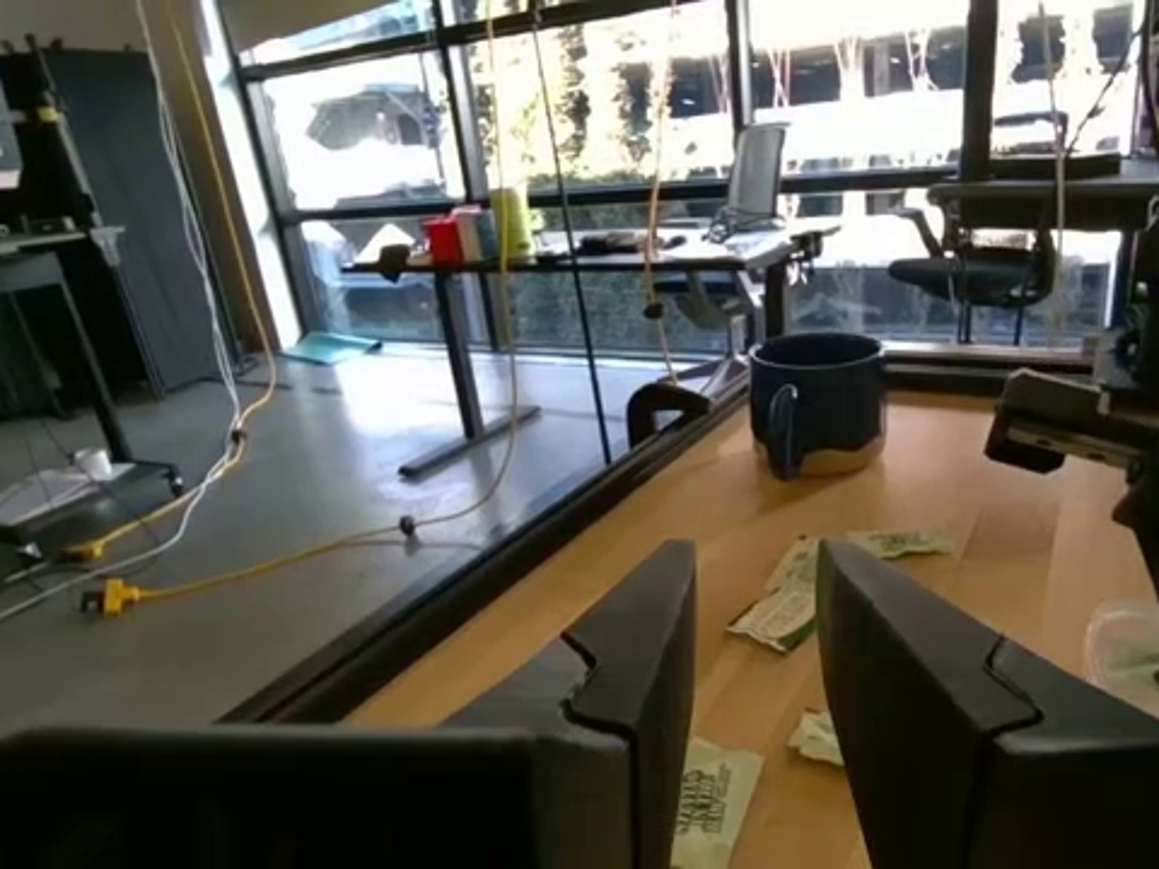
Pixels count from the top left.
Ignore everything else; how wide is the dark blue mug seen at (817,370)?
approx. 4 in

